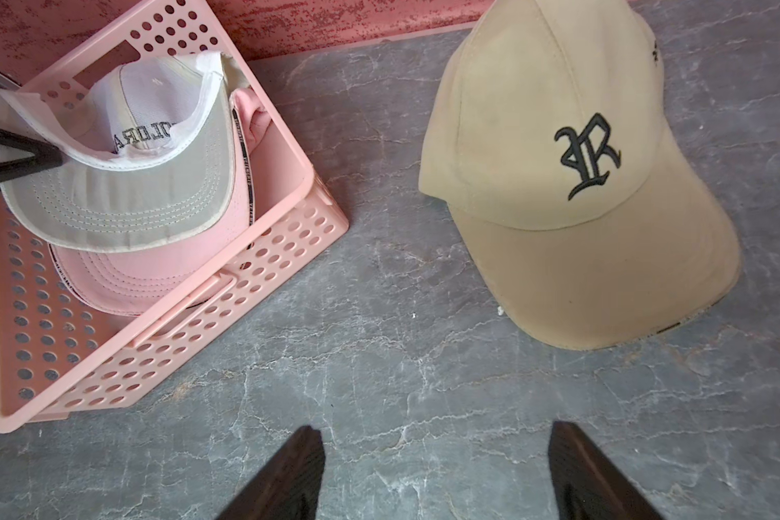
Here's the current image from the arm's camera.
What's the distance between the gripper's fingertips and the beige cap at x=532, y=80?
1: 19 centimeters
2: 5 centimeters
3: 10 centimeters
4: 2 centimeters
1: 19 centimeters
Which side would I find the white cap at x=132, y=198 on relative to my fingers, left or right?
1: left
2: right
1: left
Tell me the along-axis distance from the gripper's tips to the white cap at x=132, y=198.
1: 57 centimeters
2: 37 centimeters
3: 24 centimeters
4: 15 centimeters
3: 24 centimeters
